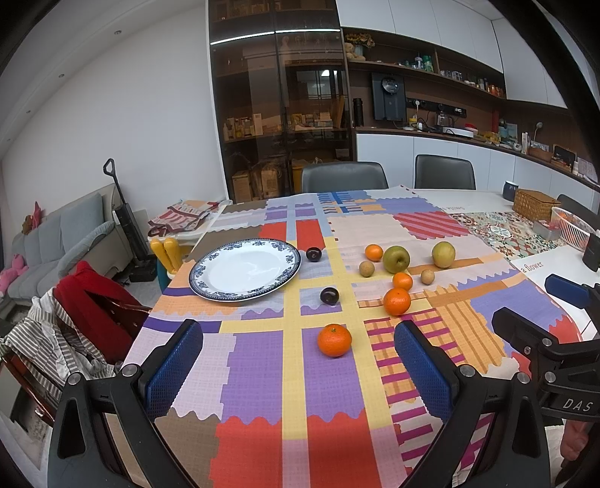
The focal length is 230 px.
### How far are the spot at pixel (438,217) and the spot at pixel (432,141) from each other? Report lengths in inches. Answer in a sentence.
A straight line from the spot at pixel (438,217) to the spot at pixel (432,141) would be 39.4 inches long.

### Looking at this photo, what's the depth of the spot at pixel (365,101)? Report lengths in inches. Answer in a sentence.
The spot at pixel (365,101) has a depth from the camera of 59.3 inches.

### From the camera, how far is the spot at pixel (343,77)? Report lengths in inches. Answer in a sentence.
Seen from the camera, the spot at pixel (343,77) lies at a depth of 47.0 inches.

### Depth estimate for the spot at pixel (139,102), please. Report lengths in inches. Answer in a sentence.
The distance between the lens and the spot at pixel (139,102) is 52.7 inches.

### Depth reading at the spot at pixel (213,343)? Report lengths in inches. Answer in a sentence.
Relative to the camera, the spot at pixel (213,343) sits at a depth of 11.3 inches.

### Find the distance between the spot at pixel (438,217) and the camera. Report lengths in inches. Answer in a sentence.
From where the picture was taken, the spot at pixel (438,217) is about 23.8 inches away.

